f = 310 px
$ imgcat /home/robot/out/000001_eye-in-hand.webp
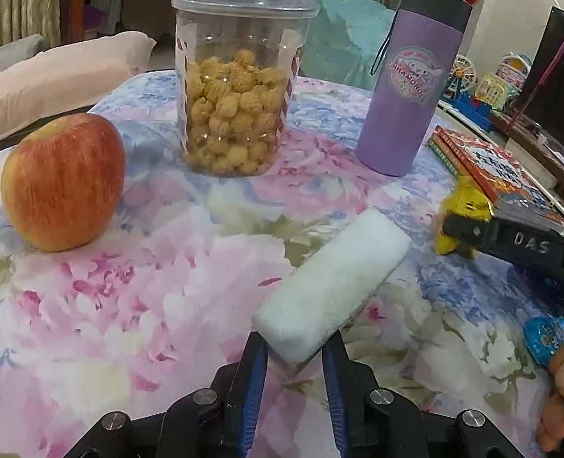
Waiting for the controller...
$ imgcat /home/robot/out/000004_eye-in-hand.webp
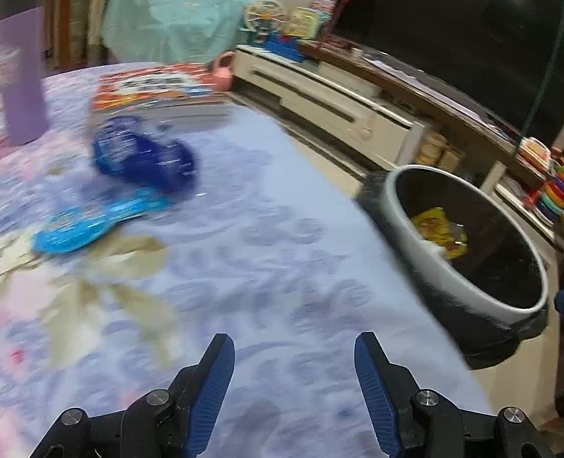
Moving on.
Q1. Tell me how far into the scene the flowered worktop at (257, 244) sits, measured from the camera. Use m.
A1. 0.212 metres

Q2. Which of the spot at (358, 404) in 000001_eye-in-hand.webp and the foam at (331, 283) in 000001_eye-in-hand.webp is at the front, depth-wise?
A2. the spot at (358, 404) in 000001_eye-in-hand.webp

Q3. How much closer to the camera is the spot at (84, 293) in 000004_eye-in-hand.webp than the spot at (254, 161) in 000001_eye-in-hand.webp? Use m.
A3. 0.089 metres

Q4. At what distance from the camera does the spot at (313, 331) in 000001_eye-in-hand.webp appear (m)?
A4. 0.102 metres

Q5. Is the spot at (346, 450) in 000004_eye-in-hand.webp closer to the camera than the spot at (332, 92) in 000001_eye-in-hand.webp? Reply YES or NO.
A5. YES

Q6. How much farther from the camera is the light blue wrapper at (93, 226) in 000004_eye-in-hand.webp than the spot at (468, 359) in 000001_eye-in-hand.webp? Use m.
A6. 0.034 metres

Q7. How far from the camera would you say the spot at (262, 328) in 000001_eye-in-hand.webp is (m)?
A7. 0.102 metres

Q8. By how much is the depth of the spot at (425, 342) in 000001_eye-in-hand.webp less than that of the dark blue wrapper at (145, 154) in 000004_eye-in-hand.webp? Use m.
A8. 0.059 metres

